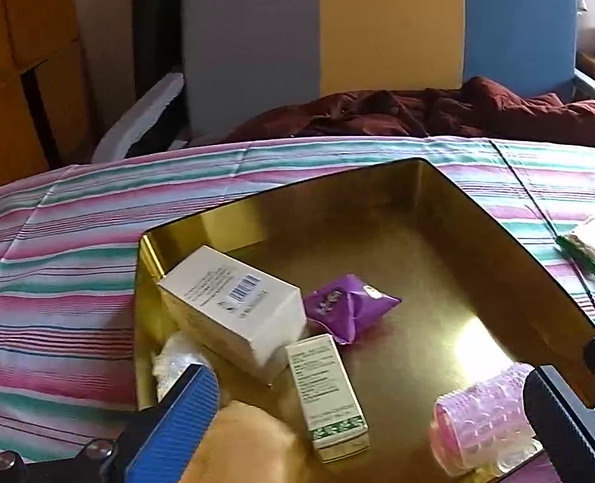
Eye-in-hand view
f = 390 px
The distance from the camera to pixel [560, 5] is 76.3 centimeters.
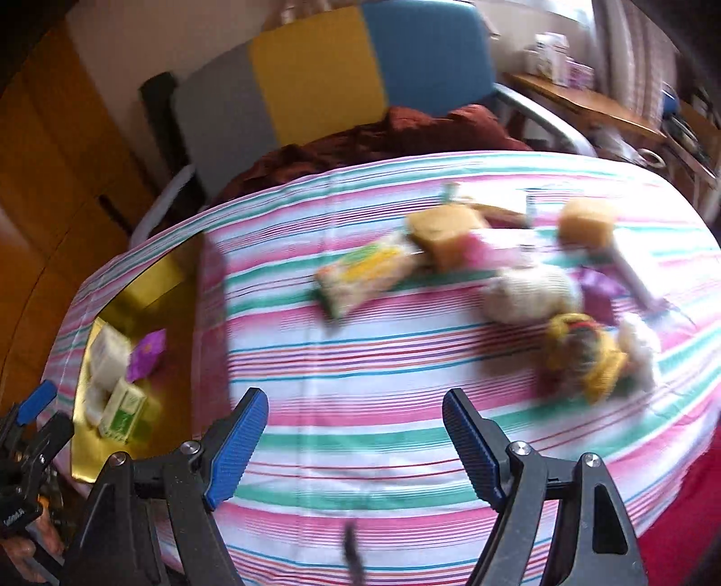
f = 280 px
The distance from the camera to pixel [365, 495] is 15.8 centimeters.
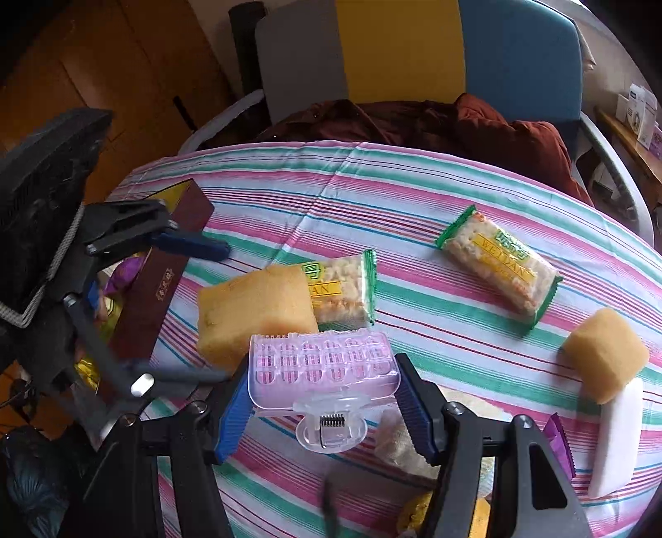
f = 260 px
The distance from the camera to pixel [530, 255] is 15.5 centimeters.
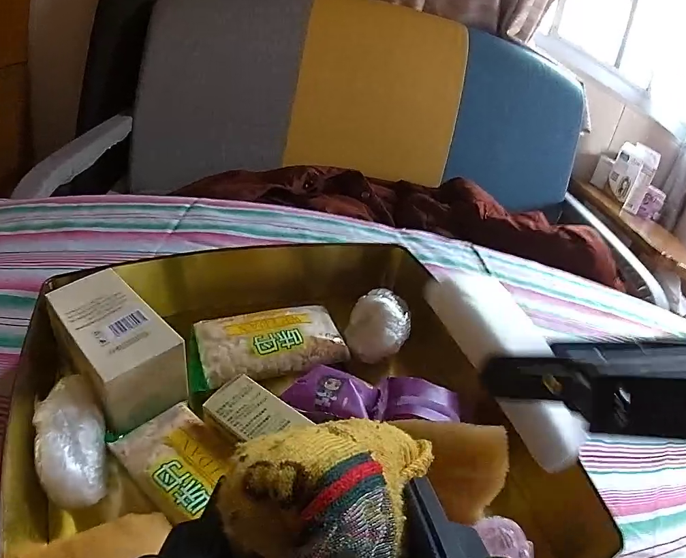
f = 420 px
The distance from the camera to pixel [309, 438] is 9.6 centimeters.
